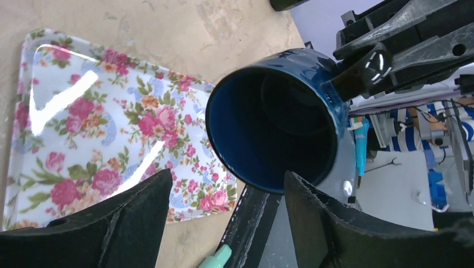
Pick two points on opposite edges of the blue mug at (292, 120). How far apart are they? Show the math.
Physical size: about 8.2 cm
Opposite edges: (210, 95), (341, 136)
Apparent size = sqrt((341 - 210)^2 + (136 - 95)^2) = 137 px
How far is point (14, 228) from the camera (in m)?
0.21
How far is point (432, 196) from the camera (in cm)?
227.9
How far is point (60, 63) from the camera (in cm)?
25.3
